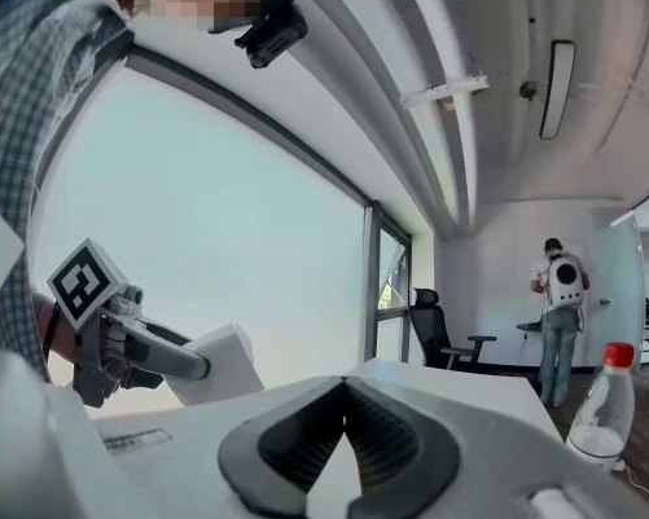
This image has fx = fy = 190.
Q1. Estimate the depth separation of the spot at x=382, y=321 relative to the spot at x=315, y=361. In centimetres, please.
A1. 64

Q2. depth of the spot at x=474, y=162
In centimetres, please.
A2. 108

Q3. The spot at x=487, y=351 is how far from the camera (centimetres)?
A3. 193

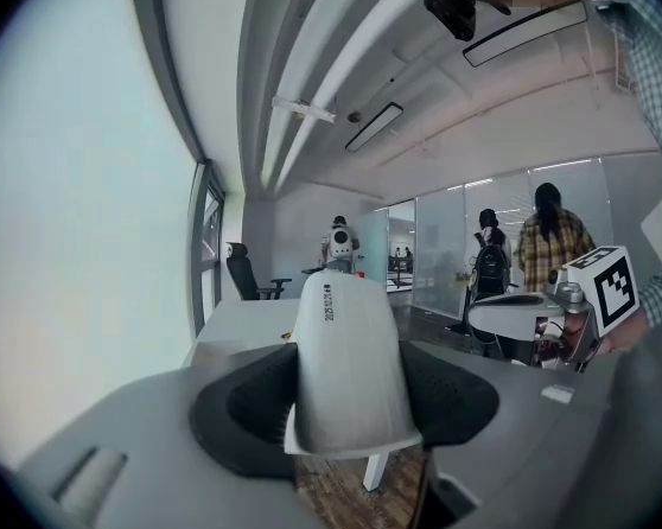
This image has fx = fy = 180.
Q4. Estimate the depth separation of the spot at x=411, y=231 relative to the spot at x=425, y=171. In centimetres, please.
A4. 88

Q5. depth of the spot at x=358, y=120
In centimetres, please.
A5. 203

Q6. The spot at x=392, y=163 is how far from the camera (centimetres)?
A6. 387

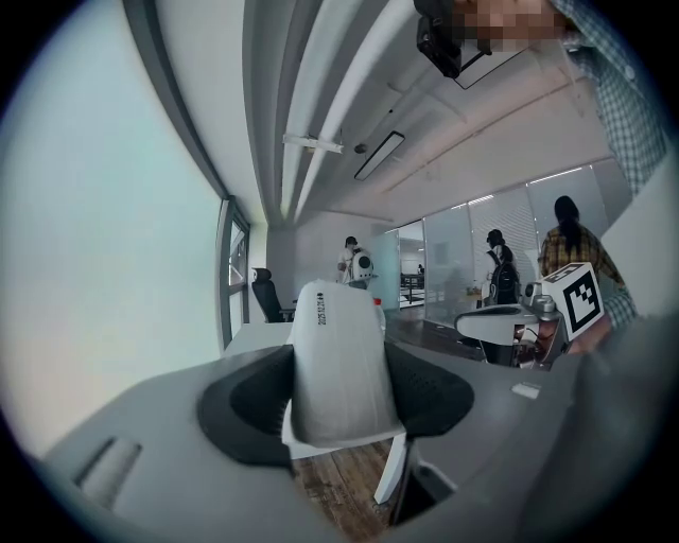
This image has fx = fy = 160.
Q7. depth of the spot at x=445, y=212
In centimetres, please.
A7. 281

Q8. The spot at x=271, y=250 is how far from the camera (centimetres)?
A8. 303

